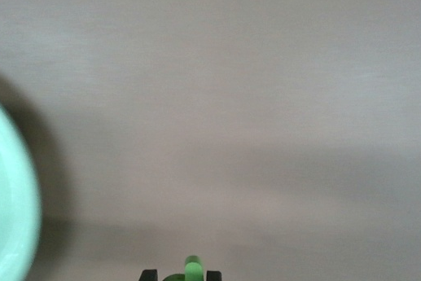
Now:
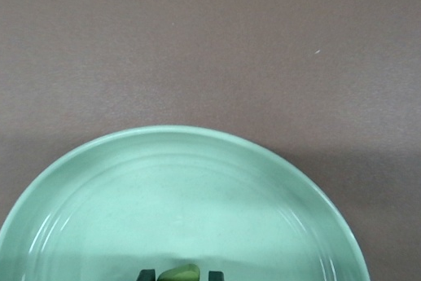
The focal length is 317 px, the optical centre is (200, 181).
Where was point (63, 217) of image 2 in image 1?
out of view
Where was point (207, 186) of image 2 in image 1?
out of view
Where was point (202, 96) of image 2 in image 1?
out of view
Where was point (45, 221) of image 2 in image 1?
out of view
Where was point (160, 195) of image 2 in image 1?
out of view
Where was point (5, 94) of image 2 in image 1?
out of view
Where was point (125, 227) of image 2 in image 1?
out of view
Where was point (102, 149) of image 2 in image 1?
out of view
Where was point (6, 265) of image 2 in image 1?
out of view
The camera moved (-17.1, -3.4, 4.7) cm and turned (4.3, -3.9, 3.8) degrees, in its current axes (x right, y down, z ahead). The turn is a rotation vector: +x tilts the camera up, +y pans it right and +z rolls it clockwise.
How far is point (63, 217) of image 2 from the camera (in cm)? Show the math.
In image 1: out of view, so can't triangulate
Estimated depth ≈ 17.7 cm
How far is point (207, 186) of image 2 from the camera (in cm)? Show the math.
In image 1: out of view, so can't triangulate
Estimated depth ≈ 17.2 cm
